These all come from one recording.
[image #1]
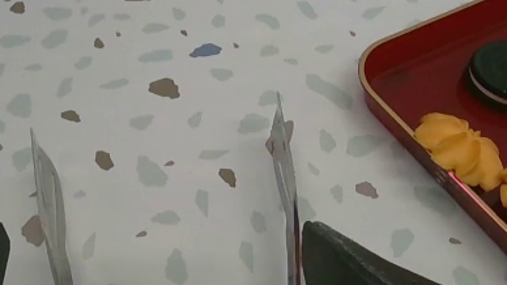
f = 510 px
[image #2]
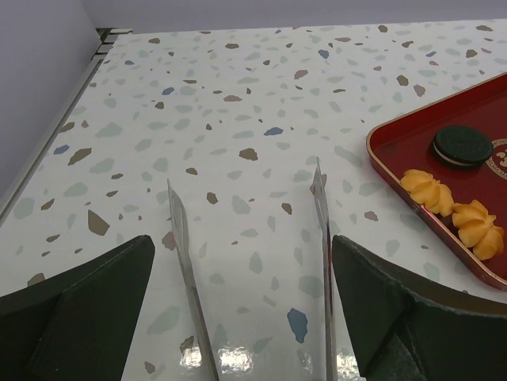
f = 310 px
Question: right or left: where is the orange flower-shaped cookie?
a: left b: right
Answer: b: right

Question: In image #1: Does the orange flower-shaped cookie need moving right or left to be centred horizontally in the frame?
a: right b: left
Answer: b: left

